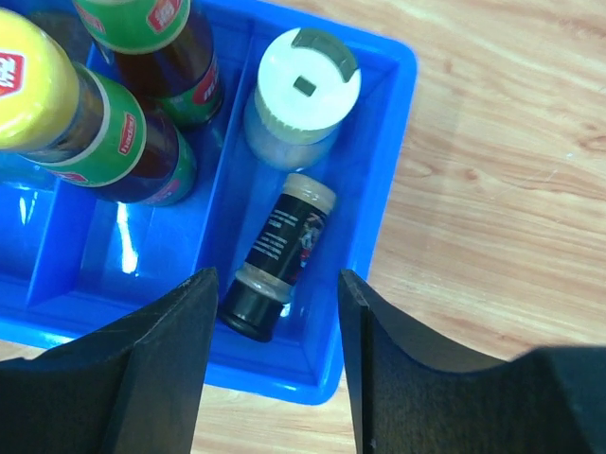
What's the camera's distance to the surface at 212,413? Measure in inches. Its depth is about 11.5 in.
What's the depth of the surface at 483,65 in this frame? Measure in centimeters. The camera is 31.1 cm from the surface at 483,65.
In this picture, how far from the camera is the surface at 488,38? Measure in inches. Around 12.3 in.
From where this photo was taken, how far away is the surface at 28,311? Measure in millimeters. Close to 212 mm.
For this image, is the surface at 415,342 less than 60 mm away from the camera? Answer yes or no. No.
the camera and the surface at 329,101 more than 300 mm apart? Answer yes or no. No.
